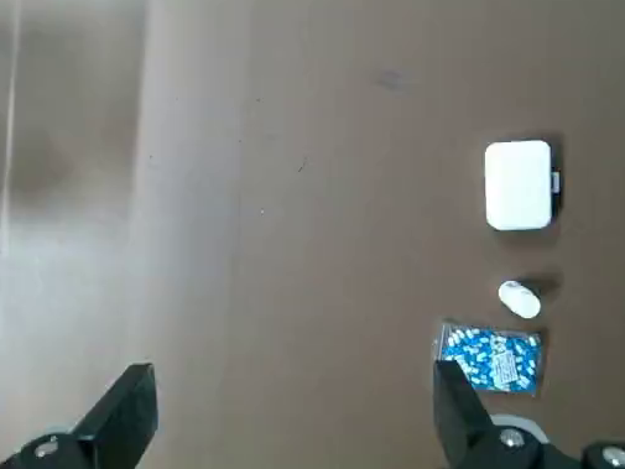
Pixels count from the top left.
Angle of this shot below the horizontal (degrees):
79 degrees
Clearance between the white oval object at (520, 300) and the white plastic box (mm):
71 mm
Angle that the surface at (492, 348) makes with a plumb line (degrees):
83 degrees
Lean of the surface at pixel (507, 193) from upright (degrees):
74 degrees
